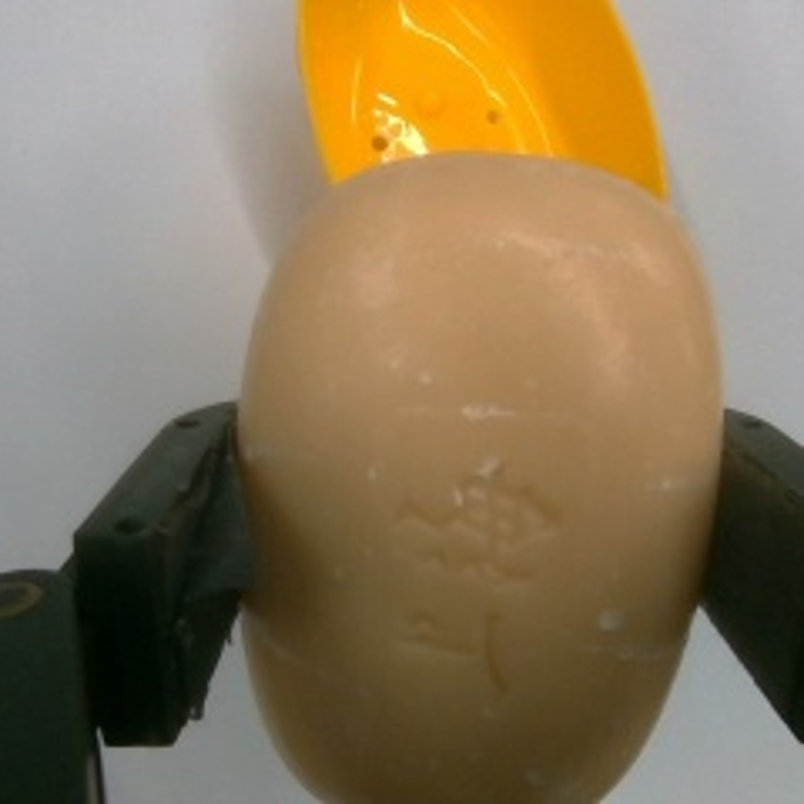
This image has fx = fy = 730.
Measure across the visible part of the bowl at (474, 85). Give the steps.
Real size ≈ 7.5 cm
Edge pixels: (309, 98), (648, 98)
Apparent size = 648 - 309 = 339 px
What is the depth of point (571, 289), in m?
0.077
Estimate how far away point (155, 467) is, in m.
0.081
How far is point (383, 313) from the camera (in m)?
0.078
